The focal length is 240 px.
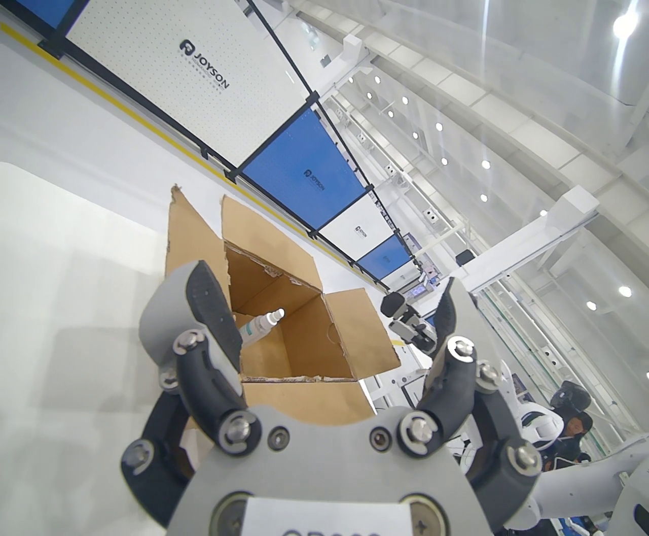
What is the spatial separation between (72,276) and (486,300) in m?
8.564

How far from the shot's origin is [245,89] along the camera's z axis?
6.247ft

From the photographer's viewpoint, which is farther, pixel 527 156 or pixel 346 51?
pixel 346 51

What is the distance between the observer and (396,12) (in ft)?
18.356

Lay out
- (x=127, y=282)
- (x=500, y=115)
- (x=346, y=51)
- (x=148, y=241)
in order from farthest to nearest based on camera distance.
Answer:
(x=346, y=51) > (x=500, y=115) > (x=148, y=241) > (x=127, y=282)

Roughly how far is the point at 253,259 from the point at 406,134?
8.522 metres

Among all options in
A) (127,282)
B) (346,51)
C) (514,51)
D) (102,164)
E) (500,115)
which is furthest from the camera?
(346,51)

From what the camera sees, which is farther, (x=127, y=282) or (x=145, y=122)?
(x=145, y=122)

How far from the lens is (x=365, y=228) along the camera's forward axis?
4.064 m

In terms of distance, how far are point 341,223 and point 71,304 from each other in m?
3.563

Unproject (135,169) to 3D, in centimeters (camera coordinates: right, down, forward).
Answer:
(-117.8, -59.7, 139.8)

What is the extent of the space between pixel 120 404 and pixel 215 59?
7.432 feet

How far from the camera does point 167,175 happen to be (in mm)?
1616

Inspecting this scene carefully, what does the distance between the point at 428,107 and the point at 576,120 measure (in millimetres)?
3524

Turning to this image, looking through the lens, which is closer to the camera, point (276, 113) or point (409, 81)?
point (276, 113)

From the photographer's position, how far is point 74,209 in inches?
14.59

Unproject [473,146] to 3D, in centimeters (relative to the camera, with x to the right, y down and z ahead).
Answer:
(366.2, -313.0, 606.2)

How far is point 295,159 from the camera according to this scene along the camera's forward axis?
2.599 m

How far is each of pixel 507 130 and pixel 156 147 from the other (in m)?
6.470

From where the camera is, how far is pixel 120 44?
1404mm

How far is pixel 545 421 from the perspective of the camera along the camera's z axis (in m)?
1.385

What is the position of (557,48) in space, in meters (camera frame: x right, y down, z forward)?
(3.772, -3.659, 3.458)

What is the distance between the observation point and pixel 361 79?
7.450m
